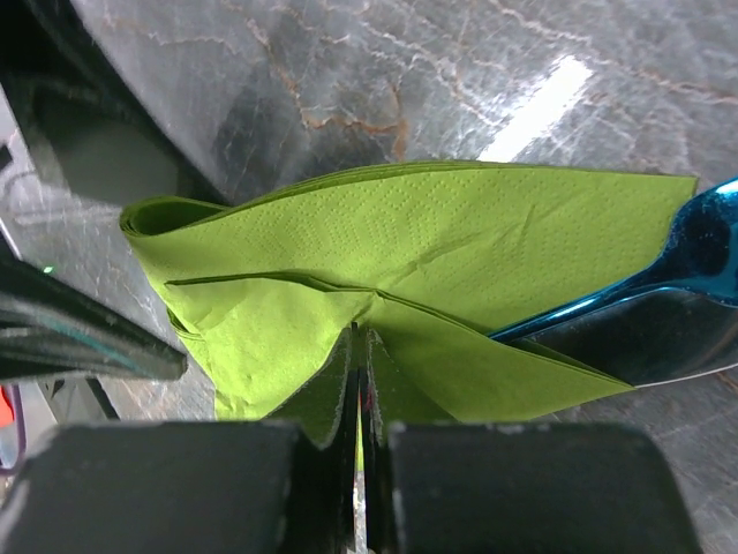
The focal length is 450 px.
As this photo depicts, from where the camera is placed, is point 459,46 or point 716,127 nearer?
point 716,127

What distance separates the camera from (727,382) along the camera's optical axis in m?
0.094

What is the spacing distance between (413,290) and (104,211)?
214 mm

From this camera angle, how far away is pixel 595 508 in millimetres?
30

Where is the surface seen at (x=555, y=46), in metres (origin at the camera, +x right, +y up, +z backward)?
(0.041, 0.051, -0.098)

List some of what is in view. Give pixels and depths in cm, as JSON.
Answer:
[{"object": "bright blue utensil", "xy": [680, 266], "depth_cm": 9.2}, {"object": "napkin", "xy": [404, 254], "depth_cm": 13.1}]

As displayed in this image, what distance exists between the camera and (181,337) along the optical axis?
0.197 meters

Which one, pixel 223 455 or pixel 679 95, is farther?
pixel 679 95

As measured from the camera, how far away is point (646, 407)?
105mm

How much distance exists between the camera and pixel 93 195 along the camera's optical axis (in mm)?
171

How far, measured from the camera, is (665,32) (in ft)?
0.283

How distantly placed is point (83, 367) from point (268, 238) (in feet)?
0.218

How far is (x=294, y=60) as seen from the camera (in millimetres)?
145

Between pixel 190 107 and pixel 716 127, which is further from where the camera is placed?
pixel 190 107

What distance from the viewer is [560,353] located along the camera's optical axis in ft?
0.370

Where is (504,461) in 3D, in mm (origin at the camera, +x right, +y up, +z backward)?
(10, -13, -33)

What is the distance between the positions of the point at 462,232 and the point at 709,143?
0.054 meters
